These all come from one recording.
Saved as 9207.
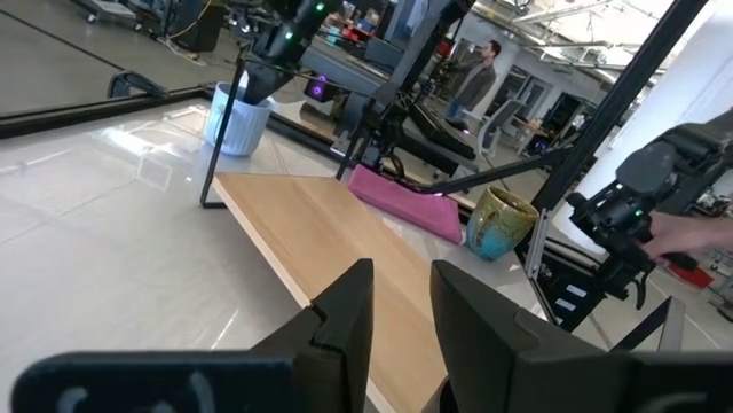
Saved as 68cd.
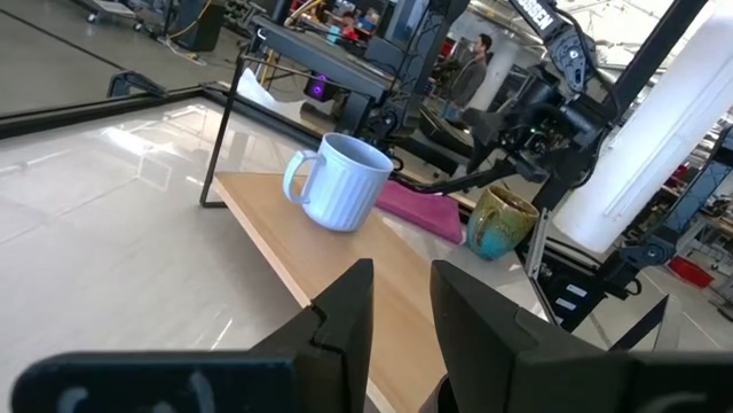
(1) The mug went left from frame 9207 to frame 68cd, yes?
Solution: Yes.
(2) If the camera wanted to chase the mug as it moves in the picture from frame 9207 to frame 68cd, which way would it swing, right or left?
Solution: Left.
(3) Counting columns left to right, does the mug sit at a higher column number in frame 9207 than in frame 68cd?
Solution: Yes.
